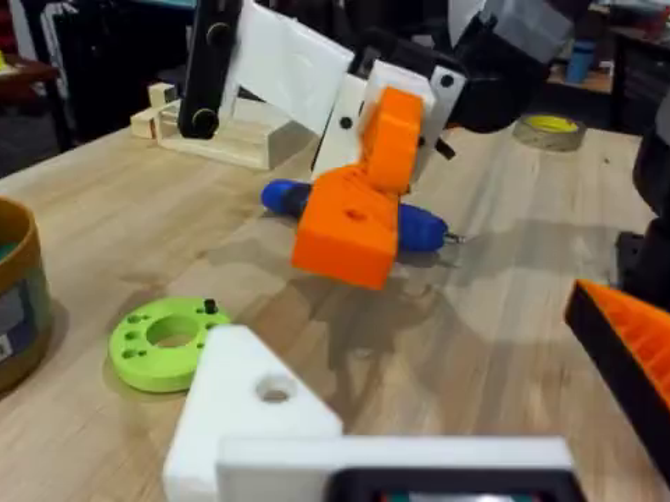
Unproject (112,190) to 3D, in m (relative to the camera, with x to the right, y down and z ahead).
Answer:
(-0.266, -0.072, 0.609)

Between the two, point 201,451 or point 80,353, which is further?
point 80,353

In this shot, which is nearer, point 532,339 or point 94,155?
point 532,339

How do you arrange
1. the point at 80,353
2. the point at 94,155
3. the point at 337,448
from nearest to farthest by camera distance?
the point at 337,448
the point at 80,353
the point at 94,155

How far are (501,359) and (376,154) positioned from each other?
244 millimetres

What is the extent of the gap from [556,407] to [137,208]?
1.520 feet

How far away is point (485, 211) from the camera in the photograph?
609mm

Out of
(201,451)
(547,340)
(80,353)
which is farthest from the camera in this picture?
(547,340)

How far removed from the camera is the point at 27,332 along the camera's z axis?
34.2 cm

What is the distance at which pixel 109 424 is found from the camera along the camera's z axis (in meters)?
0.331

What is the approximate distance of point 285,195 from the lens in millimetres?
552

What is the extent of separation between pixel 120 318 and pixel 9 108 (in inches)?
145.29

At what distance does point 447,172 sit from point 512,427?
0.425 m

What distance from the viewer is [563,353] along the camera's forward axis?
0.407 m

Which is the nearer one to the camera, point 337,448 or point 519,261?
point 337,448

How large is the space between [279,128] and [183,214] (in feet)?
0.606

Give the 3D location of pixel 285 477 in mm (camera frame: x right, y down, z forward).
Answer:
(-11, 50, 112)

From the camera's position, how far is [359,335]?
0.414 meters

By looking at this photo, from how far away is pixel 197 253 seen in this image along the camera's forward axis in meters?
0.502

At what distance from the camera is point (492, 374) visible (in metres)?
0.384

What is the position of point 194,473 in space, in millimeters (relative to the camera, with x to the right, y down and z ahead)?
(-37, 58, 132)

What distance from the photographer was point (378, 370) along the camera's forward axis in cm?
38.3

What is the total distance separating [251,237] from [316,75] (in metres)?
0.239
